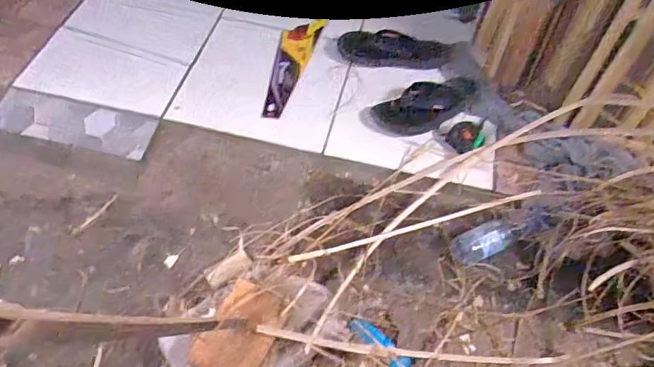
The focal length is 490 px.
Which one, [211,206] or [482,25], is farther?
[482,25]

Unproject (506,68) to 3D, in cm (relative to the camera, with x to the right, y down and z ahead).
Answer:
(46.7, -29.8, 126.8)

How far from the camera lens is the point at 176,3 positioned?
1.48 meters

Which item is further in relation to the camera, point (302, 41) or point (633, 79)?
point (302, 41)

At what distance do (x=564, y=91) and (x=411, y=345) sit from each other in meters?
0.69

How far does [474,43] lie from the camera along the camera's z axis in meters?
1.33

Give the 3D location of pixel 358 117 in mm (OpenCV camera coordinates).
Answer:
(79, -165, 1222)

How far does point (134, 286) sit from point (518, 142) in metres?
0.94

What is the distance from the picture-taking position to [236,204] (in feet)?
3.71

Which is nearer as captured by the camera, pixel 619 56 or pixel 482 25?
pixel 619 56

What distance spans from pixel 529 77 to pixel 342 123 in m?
0.48

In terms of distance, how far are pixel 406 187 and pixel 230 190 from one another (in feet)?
1.35

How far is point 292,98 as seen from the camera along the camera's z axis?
1251 millimetres

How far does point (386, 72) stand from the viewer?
4.206 ft

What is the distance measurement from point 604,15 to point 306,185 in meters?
0.74

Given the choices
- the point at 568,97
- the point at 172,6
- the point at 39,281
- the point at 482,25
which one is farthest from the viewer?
the point at 172,6

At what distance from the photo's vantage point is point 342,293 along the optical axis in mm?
986

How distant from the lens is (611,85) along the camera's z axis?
1.07 meters

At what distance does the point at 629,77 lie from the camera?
3.414 feet

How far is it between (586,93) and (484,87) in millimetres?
275

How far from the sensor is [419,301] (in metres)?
1.01

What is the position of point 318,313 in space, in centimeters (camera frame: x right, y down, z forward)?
(-1.5, 24.1, 90.4)

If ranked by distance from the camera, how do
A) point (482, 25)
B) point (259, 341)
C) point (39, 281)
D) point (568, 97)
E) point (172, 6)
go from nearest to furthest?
point (259, 341), point (39, 281), point (568, 97), point (482, 25), point (172, 6)
